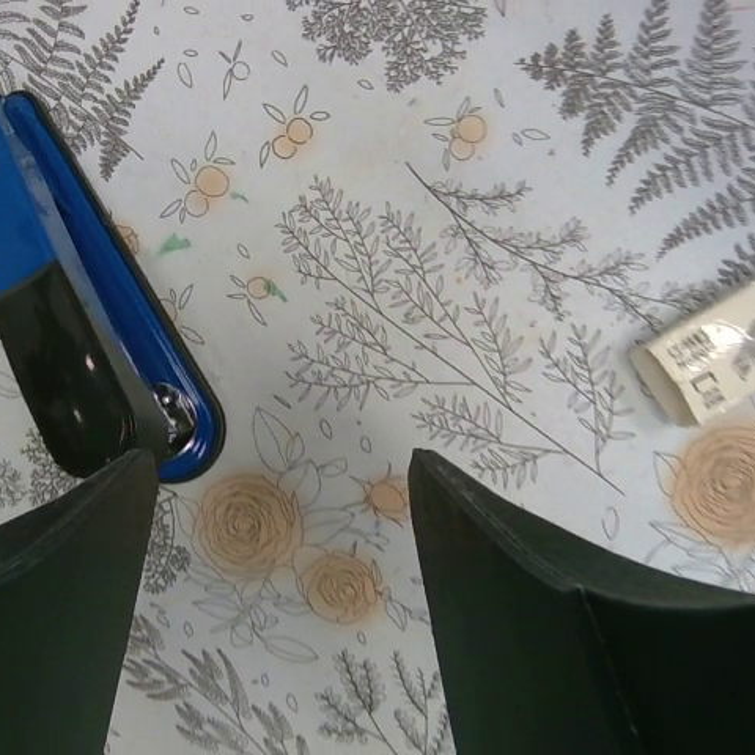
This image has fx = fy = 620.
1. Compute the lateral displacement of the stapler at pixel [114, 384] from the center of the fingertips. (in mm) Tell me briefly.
46 millimeters to the left, approximately.
